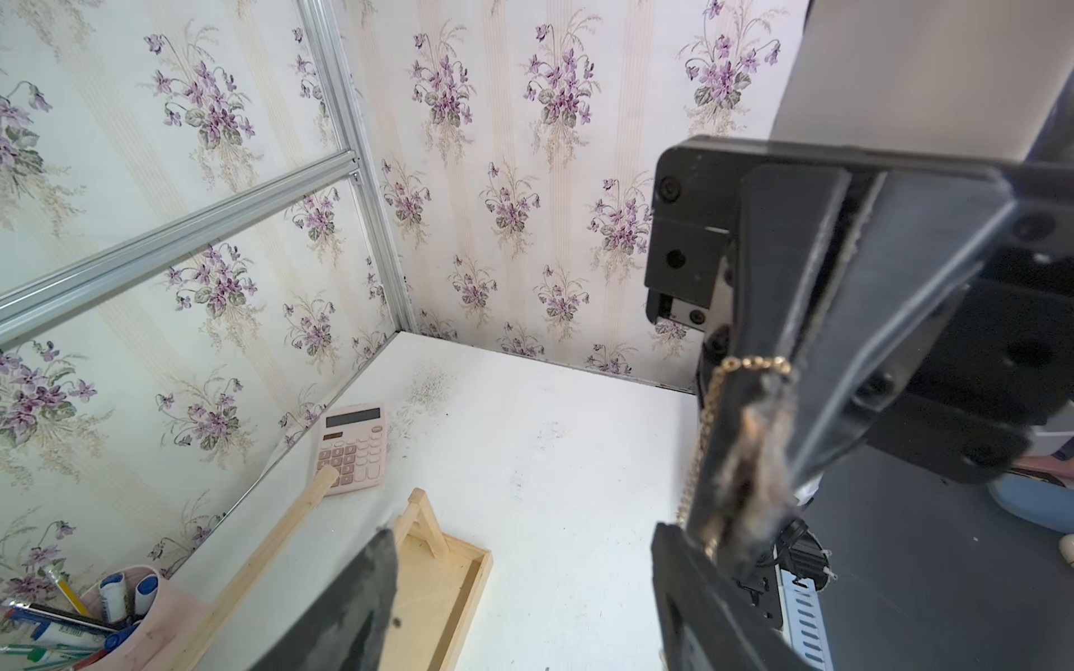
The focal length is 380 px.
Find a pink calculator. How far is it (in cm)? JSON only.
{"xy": [352, 441], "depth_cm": 67.0}
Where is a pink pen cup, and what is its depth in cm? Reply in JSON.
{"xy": [151, 648], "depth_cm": 40.6}
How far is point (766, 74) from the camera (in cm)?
50.6
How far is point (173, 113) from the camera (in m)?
0.49
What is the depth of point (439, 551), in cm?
52.1
